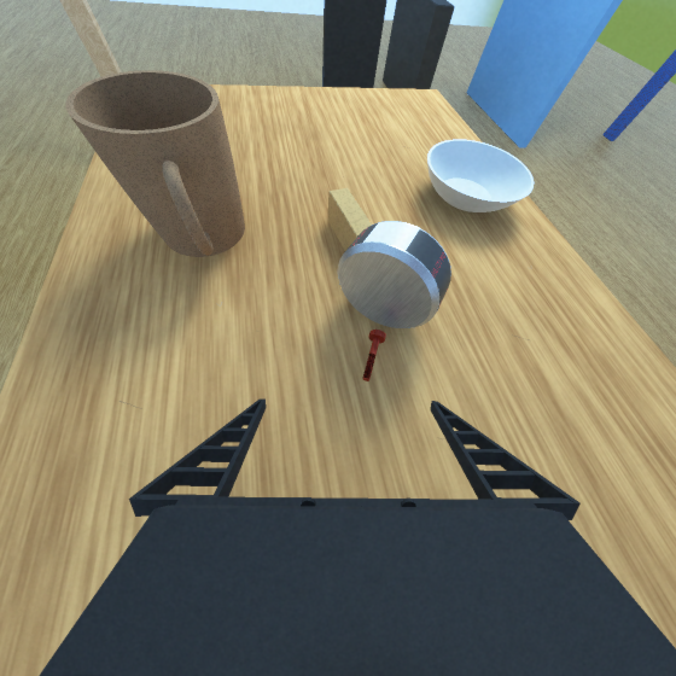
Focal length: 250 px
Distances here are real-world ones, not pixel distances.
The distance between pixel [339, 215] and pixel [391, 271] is 12.0 cm.
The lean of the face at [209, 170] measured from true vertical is 2°.
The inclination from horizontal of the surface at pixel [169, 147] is 89°.
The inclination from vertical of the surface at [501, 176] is 41°.
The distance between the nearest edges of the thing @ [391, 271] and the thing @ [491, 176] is 14.7 cm.
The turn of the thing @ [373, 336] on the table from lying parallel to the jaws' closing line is 74°.
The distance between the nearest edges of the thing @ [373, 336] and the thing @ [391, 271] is 1.0 cm.
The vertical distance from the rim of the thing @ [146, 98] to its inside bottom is 10.5 cm.
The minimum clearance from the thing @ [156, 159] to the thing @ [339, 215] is 8.9 cm.
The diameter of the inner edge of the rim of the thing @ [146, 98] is 8.7 cm.
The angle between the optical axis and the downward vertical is 28°.
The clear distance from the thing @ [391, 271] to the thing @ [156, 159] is 10.6 cm.
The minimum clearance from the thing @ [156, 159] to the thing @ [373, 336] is 15.1 cm.
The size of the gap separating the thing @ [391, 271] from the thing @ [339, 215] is 2.2 cm.
